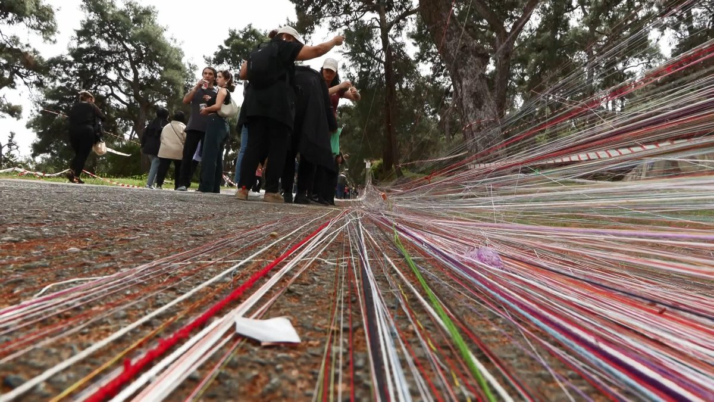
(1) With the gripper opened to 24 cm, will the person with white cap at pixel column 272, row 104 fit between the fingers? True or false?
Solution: False.
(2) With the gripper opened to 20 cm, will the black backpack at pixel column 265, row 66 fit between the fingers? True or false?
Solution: False.
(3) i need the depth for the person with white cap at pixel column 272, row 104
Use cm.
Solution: Somewhere near 475.3 cm.
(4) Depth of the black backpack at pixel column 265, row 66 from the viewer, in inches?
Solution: I'd estimate 184.9 in.
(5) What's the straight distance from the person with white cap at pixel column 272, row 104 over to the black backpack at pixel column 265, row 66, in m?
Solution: approx 0.373 m
